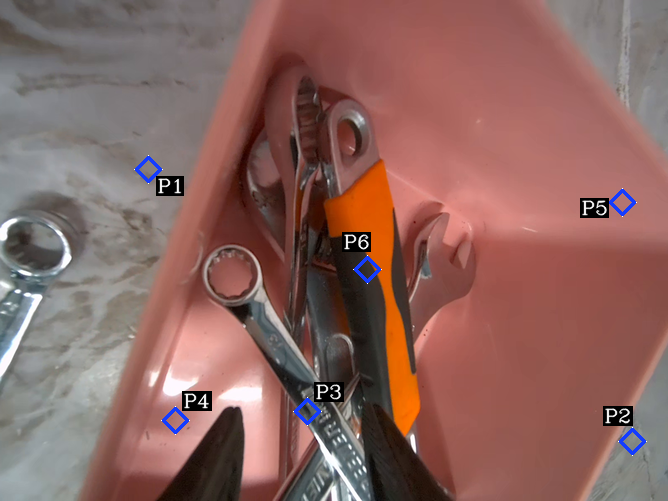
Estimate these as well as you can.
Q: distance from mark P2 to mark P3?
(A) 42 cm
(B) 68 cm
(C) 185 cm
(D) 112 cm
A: (A)
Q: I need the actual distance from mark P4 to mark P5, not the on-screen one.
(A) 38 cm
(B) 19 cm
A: (B)
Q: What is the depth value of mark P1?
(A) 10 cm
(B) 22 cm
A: (A)
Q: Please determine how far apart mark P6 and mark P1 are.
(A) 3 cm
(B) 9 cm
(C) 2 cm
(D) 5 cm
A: (B)
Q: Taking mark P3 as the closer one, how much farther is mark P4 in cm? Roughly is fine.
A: 2 cm.
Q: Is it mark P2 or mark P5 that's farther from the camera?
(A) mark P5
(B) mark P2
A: (B)
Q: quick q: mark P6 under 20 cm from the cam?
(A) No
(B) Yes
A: (B)
